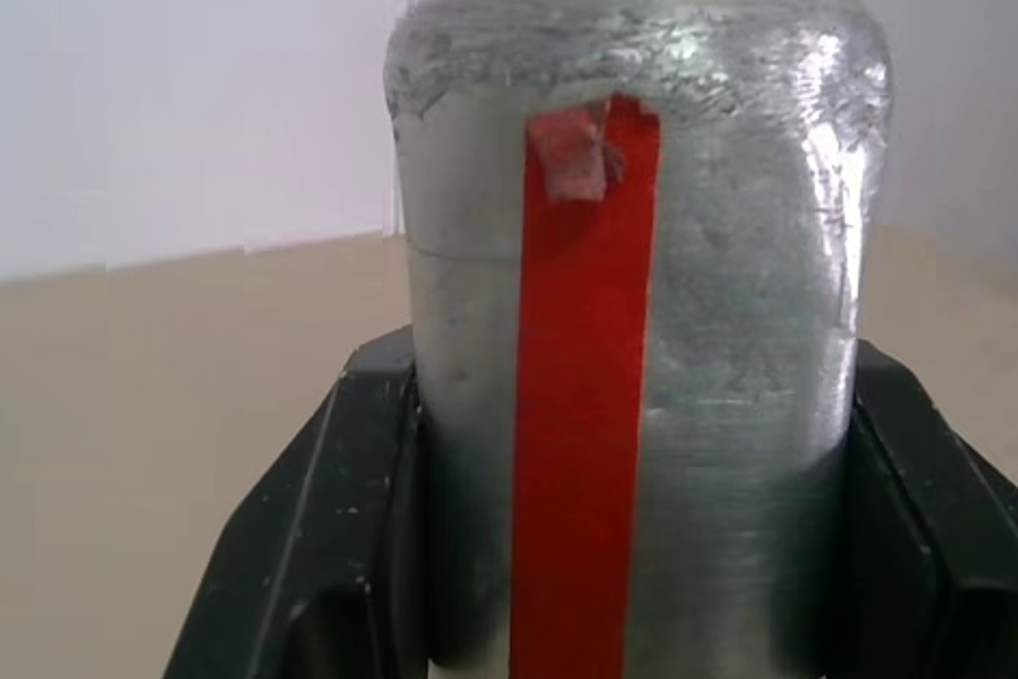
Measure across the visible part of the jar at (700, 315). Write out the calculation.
True size ≈ 3.6 cm
Edges: (412, 328), (857, 309)
Size in pixels = sqrt((857 - 412)^2 + (328 - 309)^2) = 445 px
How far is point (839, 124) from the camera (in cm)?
6.3
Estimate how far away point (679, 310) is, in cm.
6.1
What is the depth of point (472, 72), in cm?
6.2
